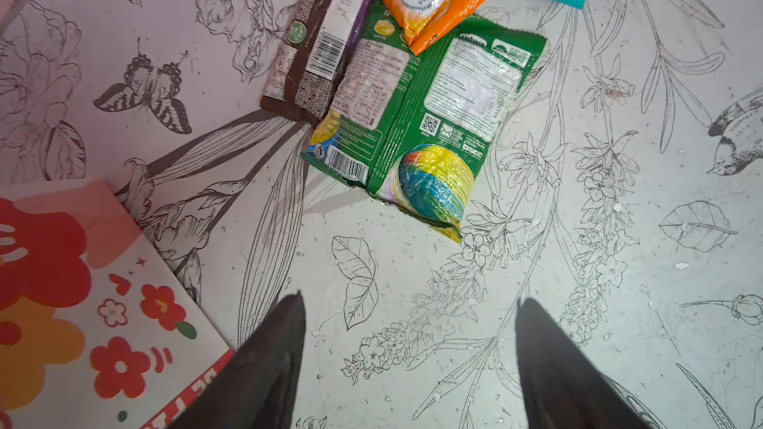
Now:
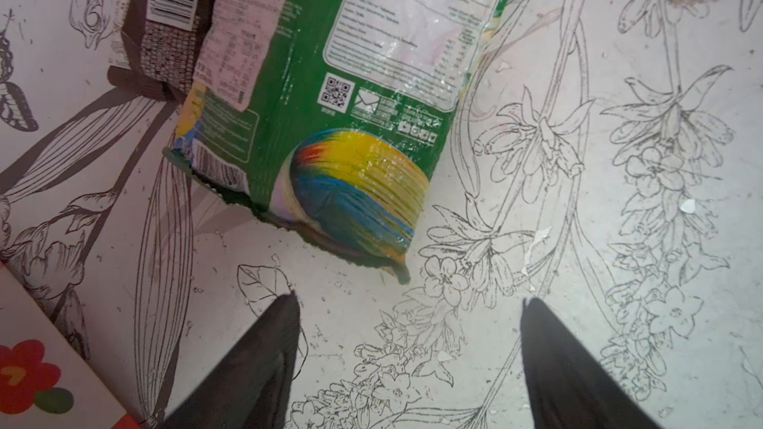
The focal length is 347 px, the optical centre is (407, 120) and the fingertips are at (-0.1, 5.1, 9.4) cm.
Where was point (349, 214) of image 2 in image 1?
[432, 194]
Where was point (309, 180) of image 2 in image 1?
[410, 172]
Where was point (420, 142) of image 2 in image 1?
[473, 157]
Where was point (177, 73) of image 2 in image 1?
[317, 104]
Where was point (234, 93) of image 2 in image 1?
[366, 119]
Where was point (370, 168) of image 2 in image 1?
[446, 169]
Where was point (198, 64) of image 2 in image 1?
[335, 100]
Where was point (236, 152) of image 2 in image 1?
[364, 154]
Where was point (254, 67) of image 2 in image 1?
[381, 106]
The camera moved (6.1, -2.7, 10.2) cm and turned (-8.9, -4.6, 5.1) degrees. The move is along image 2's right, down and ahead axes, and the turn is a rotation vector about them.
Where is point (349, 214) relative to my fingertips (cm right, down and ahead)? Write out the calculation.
Same point in image 1: (432, 194)
Lens distortion: small
Corrected for the turn = (432, 194) rotated by (8.9, 4.6, -5.1) degrees = (464, 136)
Shift in x = 464 − 349 = 115 px
Pixels from centre = 464 − 407 = 57 px
Depth = (focal length × move right − pixels from centre × move ahead) / shift = (347 × 6.1 − 57 × 10.2) / 115 = (2116.7 − 581.4) / 115 = 1535.3 / 115 = 13.4 cm
Right of the camera ≈ -2.3 cm
Down from the camera ≈ 3.4 cm
From the fingertips = (right, down, depth) − fingertips = (-2.3, 3.4, 13.4) − (-0.1, 5.1, 9.4) = (-2.2, -1.7, 4.0) cm
Between the fingers? no
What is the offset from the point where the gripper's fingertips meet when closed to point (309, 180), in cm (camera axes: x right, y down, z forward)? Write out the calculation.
Same point in image 1: (410, 172)
Lens distortion: small
Corrected for the turn = (410, 172) rotated by (8.9, 4.6, -5.1) degrees = (440, 116)
Shift in x = 440 − 309 = 131 px
Pixels from centre = 440 − 407 = 33 px
Depth = (focal length × move right − pixels from centre × move ahead) / shift = (347 × 6.1 − 33 × 10.2) / 131 = (2116.7 − 336.6) / 131 = 1780.1 / 131 = 13.6 cm
Right of the camera ≈ -3.8 cm
Down from the camera ≈ 2.2 cm
From the fingertips = (right, down, depth) − fingertips = (-3.8, 2.2, 13.6) − (-0.1, 5.1, 9.4) = (-3.7, -2.9, 4.2) cm
Between the fingers? no
